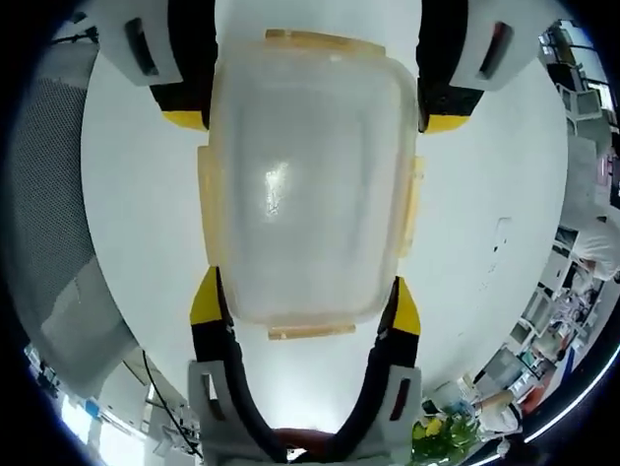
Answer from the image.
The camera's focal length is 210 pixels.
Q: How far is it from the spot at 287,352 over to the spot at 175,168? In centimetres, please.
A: 24.7 cm
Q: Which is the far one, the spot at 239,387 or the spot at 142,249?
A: The spot at 142,249
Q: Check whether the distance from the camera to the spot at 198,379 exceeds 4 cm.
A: Yes
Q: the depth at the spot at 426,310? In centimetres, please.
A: 26.1 cm
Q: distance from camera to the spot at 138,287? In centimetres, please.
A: 17.9 cm
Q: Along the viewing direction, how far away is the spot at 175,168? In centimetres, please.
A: 14.5 cm
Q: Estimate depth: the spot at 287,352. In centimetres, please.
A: 24.3 cm
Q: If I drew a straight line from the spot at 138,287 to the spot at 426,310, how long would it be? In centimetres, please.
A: 38.9 cm
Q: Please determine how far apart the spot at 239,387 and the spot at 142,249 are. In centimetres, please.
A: 17.1 cm
